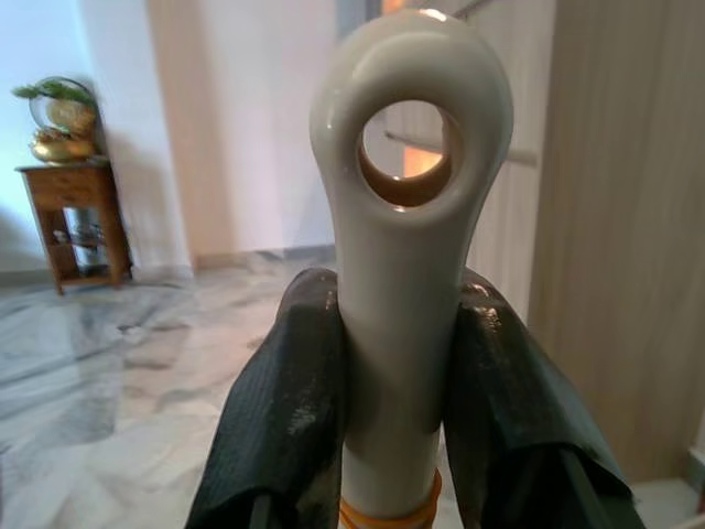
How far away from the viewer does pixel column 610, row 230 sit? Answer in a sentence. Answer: The image puts pixel column 610, row 230 at a depth of 819mm.
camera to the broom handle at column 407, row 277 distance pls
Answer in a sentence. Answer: The broom handle at column 407, row 277 appears at a camera distance of 64mm.
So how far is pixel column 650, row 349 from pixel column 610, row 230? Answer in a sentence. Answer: The real-world distance between pixel column 650, row 349 and pixel column 610, row 230 is approximately 280mm.
